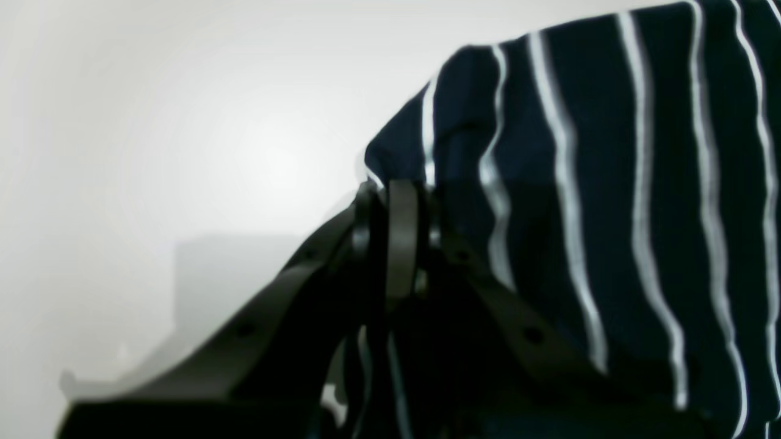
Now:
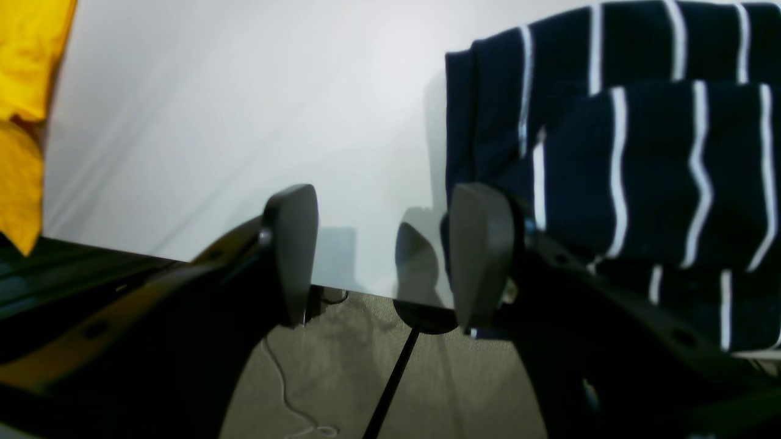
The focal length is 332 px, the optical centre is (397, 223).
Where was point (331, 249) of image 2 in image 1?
out of view
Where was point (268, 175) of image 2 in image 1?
out of view
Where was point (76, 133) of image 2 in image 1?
out of view
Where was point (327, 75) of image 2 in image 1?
out of view
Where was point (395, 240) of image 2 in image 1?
out of view
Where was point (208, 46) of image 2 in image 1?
out of view
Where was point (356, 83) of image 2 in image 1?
out of view
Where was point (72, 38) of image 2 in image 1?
out of view
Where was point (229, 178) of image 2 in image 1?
out of view
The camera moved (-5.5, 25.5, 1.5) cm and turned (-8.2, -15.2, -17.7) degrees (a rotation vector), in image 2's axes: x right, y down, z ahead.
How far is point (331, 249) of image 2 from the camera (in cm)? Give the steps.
In image 1: out of view, so can't triangulate
Depth by eye ≈ 20.2 cm
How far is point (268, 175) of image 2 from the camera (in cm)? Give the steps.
In image 1: out of view, so can't triangulate
Depth by eye ≈ 20.3 cm
